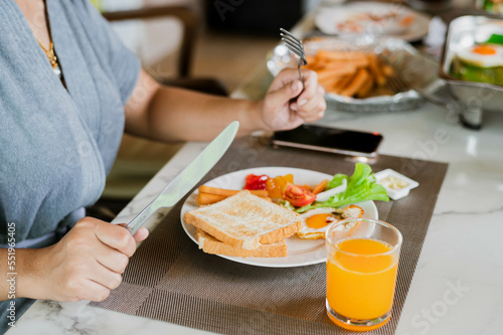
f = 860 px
- the silver serving tray at (385, 52) z-depth (centimeters): 155.4
- measured depth of the woven placemat at (264, 289) (centimeters): 95.8
- the white plate at (293, 243) distance from the knife at (187, 176) (centimeters): 14.9
- nearer of the toast slice at (245, 220) and the glass of orange juice at (361, 273): glass of orange juice
- point-to-point distance the spot at pixel (379, 163)–the glass of orange juice at (361, 273) (centimeters): 38.2
- camera proximity the knife at (187, 176) vs the spot at pixel (134, 114): knife at (187, 176)
- the spot at pixel (379, 163) or the spot at pixel (154, 244) farther away: spot at pixel (379, 163)
- sensor-to-white plate at (293, 243) distance (centimeters): 100.3
